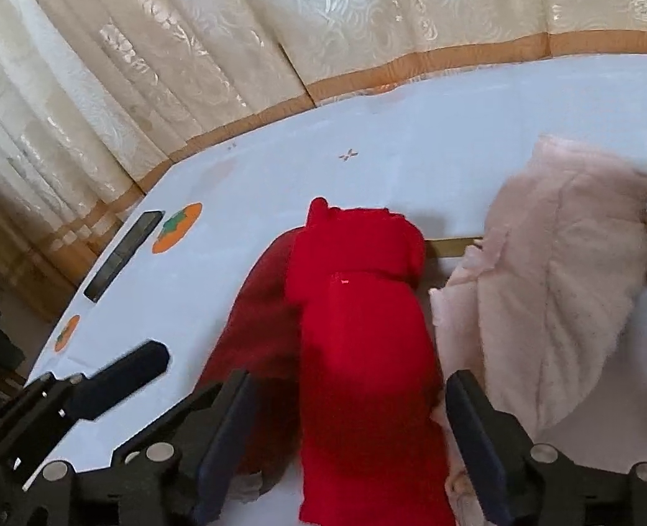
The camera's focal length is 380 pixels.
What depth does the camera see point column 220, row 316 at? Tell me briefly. Maybe 29 cm.
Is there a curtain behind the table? Yes, a cream patterned curtain hangs behind the table.
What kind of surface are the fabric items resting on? They are resting on a white surface decorated with orange fruit-like pictures.
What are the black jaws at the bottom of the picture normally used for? Gripping and picking up objects
